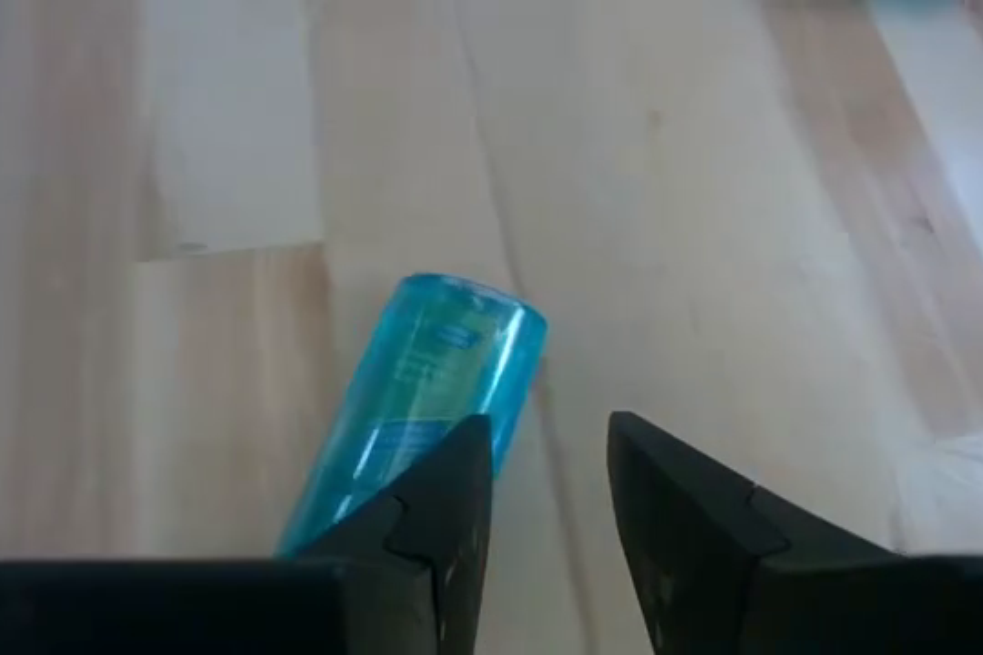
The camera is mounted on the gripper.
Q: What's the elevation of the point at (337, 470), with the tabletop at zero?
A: 1.5 centimeters
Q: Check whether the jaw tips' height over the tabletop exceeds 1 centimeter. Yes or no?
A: yes
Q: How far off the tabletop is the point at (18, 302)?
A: 0.0 centimeters
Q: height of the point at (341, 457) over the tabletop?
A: 1.5 centimeters
